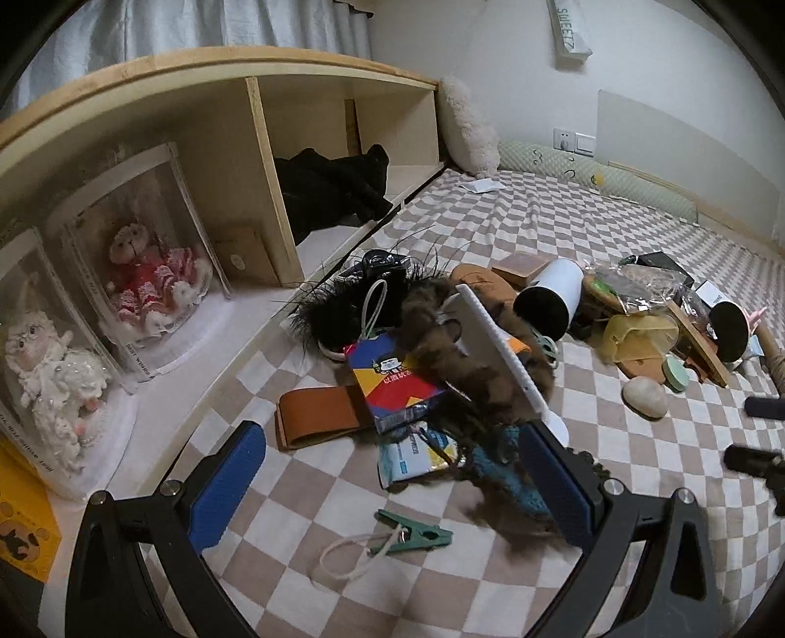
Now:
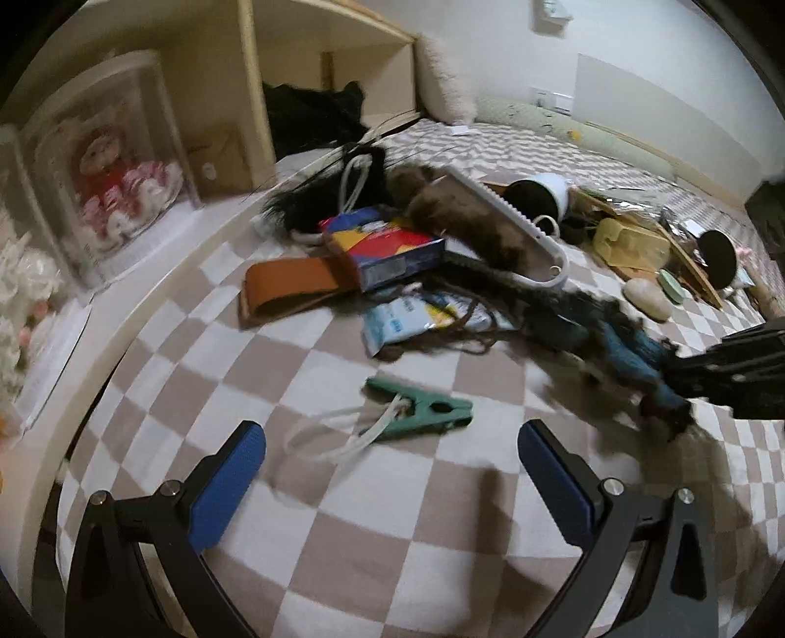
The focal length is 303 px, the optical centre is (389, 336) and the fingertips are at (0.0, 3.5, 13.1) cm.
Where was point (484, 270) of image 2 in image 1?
[478, 415]
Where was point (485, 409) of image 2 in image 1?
[465, 532]
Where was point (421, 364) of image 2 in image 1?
[421, 495]
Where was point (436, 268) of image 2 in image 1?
[440, 409]
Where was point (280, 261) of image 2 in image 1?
[310, 391]
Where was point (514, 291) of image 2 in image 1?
[497, 439]
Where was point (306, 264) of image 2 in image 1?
[333, 395]
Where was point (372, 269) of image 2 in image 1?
[386, 419]
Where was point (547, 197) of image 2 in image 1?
[557, 303]
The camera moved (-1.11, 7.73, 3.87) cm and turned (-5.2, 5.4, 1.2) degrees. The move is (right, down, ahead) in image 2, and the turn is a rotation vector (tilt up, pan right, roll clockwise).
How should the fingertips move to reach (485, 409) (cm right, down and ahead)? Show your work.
Same point in image 1: (465, 532)
Lens distortion: too large to triangulate
Depth by eye ≈ 14.2 cm
Right of the camera ≈ 4.8 cm
Down from the camera ≈ 3.6 cm
From the fingertips = (right, down, depth) - fingertips = (4.8, 3.6, 14.2) - (0.0, 3.5, 13.1) = (4.8, 0.1, 1.1) cm
Would the fingertips close on that exact spot? maybe
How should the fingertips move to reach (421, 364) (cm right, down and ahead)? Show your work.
Same point in image 1: (421, 495)
Lens distortion: too large to triangulate
Depth by eye ≈ 16.0 cm
Right of the camera = (x - centre x) × depth / focal length = (421 - 389) × 16.0 / 303 = 1.7 cm
Down from the camera = (y - centre y) × depth / focal length = (364 - 336) × 16.0 / 303 = 1.5 cm
From the fingertips = (right, down, depth) - fingertips = (1.7, 1.5, 16.0) - (0.0, 3.5, 13.1) = (1.7, -2.0, 2.9) cm
Would the fingertips close on that exact spot? no
